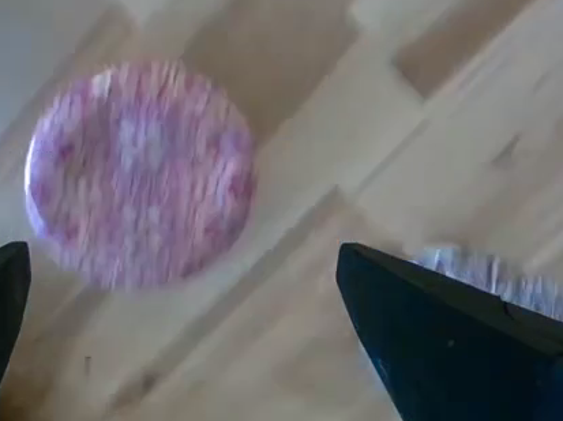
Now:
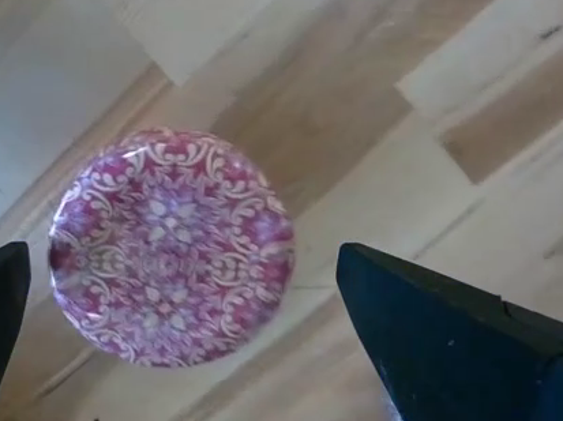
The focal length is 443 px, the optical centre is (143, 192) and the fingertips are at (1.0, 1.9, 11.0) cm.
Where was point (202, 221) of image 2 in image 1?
[169, 138]
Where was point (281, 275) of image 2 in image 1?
[247, 189]
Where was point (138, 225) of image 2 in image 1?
[110, 148]
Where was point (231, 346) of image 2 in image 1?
[205, 257]
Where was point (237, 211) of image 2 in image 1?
[202, 127]
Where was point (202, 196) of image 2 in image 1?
[168, 115]
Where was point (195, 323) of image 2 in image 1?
[171, 239]
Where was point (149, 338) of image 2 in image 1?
[129, 258]
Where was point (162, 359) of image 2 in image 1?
[143, 278]
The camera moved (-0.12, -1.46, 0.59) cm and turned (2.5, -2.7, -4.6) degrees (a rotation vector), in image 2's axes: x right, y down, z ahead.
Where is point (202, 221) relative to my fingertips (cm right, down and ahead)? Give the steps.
In image 1: (169, 138)
Lens distortion: small
Corrected for the turn = (169, 138) rotated by (-2.5, 2.7, 4.6) degrees = (193, 160)
Parallax in y = 160 - 221 = -61 px
Pixels from centre = 160 - 192 = -32 px
Depth = (focal length · move down - pixels from centre · move ahead) / parallax = (443 · (-1.46) - (-32) · 0.59) / (-61) = (-646.78 - (-18.88)) / (-61) = -627.9 / (-61) = 10.3 cm
Right of the camera = (x - centre x) · depth / focal length = (202 - 143) · 10.3 / 443 = 1.4 cm
Down from the camera = (y - centre y) · depth / focal length = (221 - 192) · 10.3 / 443 = 0.7 cm
From the fingertips = (right, down, depth) - fingertips = (1.4, 0.7, 10.3) - (1.0, 1.9, 11.0) = (0.4, -1.2, -0.7) cm
Between the fingers? maybe
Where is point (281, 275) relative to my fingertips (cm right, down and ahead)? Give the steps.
In image 1: (247, 189)
Lens distortion: small
Corrected for the turn = (247, 189) rotated by (-2.5, 2.7, 4.6) degrees = (269, 218)
Parallax in y = 218 - 275 = -57 px
Pixels from centre = 218 - 192 = 26 px
Depth = (focal length · move down - pixels from centre · move ahead) / parallax = (443 · (-1.46) - 26 · 0.59) / (-57) = (-646.78 - 15.34) / (-57) = -662.12 / (-57) = 11.6 cm
Right of the camera = (x - centre x) · depth / focal length = (281 - 143) · 11.6 / 443 = 3.6 cm
Down from the camera = (y - centre y) · depth / focal length = (275 - 192) · 11.6 / 443 = 2.2 cm
From the fingertips = (right, down, depth) - fingertips = (3.6, 2.2, 11.6) - (1.0, 1.9, 11.0) = (2.6, 0.3, 0.6) cm
Between the fingers? maybe
